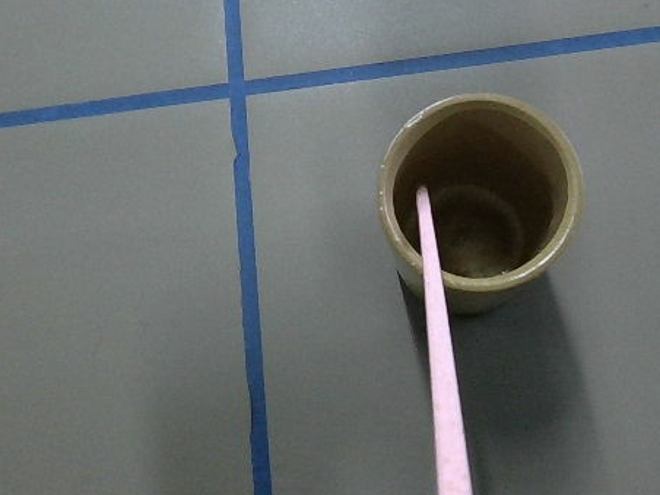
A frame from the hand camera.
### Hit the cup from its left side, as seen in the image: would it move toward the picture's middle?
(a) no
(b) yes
(a)

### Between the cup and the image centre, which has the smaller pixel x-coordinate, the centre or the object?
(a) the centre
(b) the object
(a)

